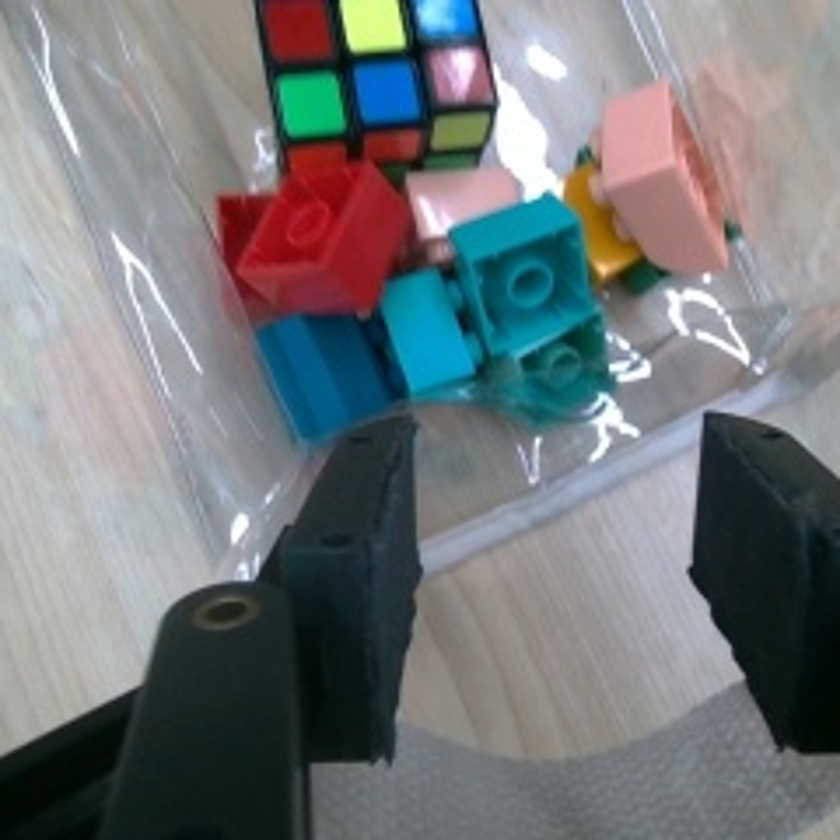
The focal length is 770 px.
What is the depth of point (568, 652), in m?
0.237
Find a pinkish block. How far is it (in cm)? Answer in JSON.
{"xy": [659, 183], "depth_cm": 19.1}
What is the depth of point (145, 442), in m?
0.221
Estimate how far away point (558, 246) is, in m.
0.205
